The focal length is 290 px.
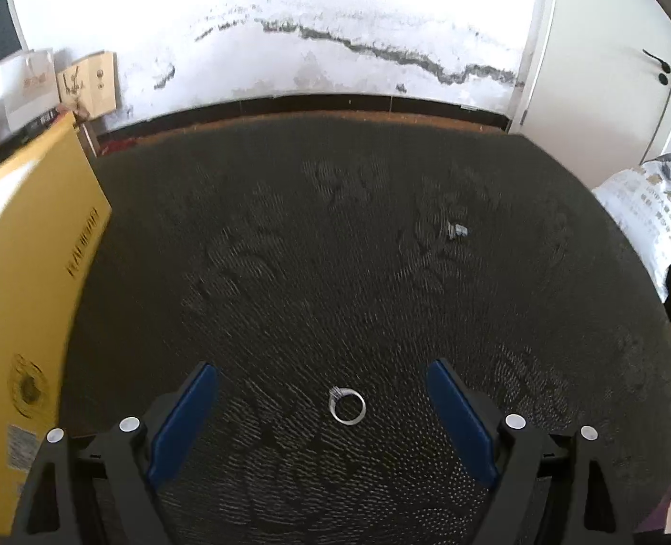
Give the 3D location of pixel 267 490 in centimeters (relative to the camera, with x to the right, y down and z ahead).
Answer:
(-3.3, 11.2, 11.7)

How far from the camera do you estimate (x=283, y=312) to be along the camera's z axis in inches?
7.17

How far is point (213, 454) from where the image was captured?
125 mm

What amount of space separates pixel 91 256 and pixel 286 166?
0.685 ft

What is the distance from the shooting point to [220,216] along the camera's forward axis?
232mm

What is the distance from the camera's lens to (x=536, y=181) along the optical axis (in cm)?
31.7

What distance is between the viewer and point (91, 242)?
0.194 m

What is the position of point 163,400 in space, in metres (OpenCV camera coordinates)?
(-0.055, 0.041, 0.076)

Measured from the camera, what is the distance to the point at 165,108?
3.865 feet

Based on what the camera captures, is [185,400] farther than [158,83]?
No

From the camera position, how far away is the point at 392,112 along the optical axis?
1437 mm

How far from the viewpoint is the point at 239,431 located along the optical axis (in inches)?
5.30

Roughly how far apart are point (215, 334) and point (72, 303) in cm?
13.2

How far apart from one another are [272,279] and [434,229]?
14.0cm

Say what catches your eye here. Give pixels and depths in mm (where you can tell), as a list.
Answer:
- dark patterned desk [366, 270]: 206 mm
- thin silver ring [347, 405]

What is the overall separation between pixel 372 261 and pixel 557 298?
0.564 ft

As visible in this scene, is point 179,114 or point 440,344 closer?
point 440,344

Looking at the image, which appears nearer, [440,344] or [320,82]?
[440,344]
